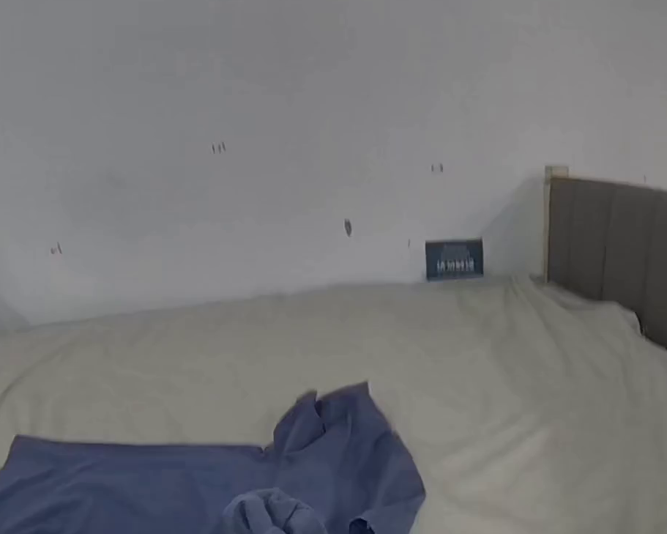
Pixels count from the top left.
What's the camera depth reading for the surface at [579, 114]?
Seen from the camera, the surface at [579, 114] lies at a depth of 112.9 cm.
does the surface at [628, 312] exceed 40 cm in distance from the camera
yep
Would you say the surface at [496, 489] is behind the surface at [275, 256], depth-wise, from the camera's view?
nope
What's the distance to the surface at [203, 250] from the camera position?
The distance between the lens and the surface at [203, 250] is 122.6 cm.
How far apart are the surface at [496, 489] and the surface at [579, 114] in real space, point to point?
A string stretched from the surface at [496, 489] to the surface at [579, 114] would measure 119.5 cm.
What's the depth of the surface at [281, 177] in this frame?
Looking through the camera, the surface at [281, 177] is about 118.2 cm away.
